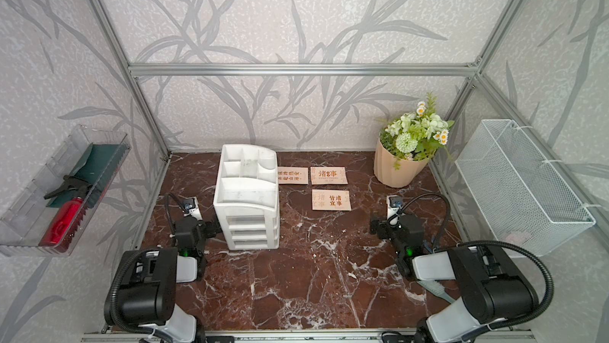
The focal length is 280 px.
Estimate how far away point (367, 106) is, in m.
1.114
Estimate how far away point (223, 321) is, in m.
0.803
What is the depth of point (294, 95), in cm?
107.0
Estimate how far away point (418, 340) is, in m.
0.675
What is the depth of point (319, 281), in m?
0.878
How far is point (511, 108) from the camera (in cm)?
83.5
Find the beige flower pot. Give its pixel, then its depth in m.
(386, 173), 1.039 m
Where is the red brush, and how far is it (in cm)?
(64, 228), 59.1 cm
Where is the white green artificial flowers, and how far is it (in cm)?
(417, 135), 84.2 cm
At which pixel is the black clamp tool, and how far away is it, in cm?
(82, 187), 66.7 cm
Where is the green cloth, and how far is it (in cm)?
(96, 166), 75.2 cm
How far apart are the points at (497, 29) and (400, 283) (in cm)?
83.5
